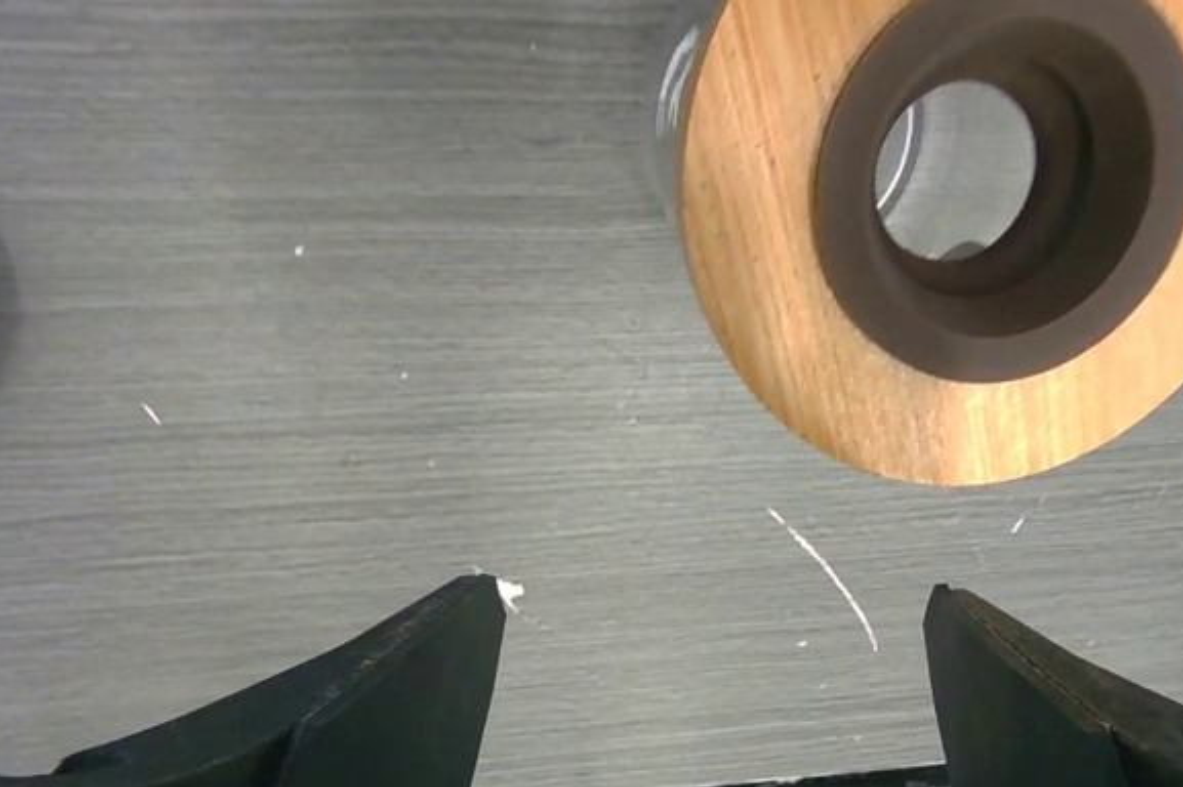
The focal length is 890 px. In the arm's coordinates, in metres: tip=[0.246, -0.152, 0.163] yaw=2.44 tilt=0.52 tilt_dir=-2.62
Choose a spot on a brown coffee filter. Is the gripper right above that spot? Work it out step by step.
Brown coffee filter: pixel (960, 369)
Where the gripper would land: (623, 378)
Gap right in the picture ≈ 0.042 m
Gap up in the picture ≈ 0.038 m
Picture right, in the arm's axes = (cos(yaw), sin(yaw)) = (cos(2.44), sin(2.44)) = (-0.764, 0.645)
Picture up, in the arm's axes = (-sin(yaw), cos(yaw)) = (-0.645, -0.764)
Move = gap right × picture right + gap up × picture up = 0.042 × (-0.764, 0.645) + 0.038 × (-0.645, -0.764) = (-0.057, -0.002) m
New position = tip + move = (0.246, -0.152) + (-0.057, -0.002) = (0.189, -0.154) m
Distance to move = √((-0.057)² + (-0.002)²) = 0.057 m
Lined up (within 0.02 m)? 0.057 ≥ 0.02, so no
